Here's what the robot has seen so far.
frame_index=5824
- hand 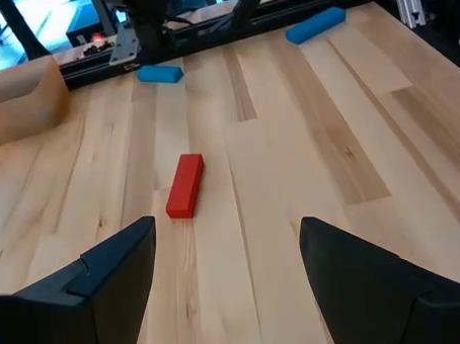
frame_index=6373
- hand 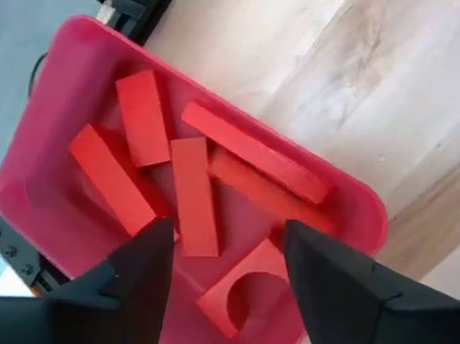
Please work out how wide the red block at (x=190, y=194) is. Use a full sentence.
The estimated width of the red block at (x=190, y=194) is 2.2 cm.
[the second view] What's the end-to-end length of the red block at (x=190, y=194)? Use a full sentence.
At full length, the red block at (x=190, y=194) measures close to 7.2 cm.
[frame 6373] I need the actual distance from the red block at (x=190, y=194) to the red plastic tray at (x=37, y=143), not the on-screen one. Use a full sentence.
The straight-line distance between the red block at (x=190, y=194) and the red plastic tray at (x=37, y=143) is 9.8 cm.
